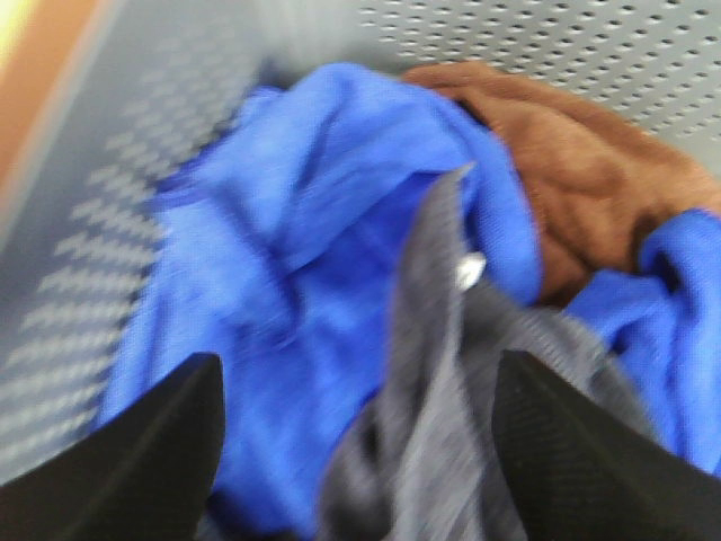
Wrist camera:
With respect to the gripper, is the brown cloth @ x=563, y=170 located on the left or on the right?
right
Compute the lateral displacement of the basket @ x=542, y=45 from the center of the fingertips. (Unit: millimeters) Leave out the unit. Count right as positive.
79
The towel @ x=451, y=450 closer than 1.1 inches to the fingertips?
no
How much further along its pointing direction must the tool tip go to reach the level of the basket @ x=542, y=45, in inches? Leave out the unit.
5.7
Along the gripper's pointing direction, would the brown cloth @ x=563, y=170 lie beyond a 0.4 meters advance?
no
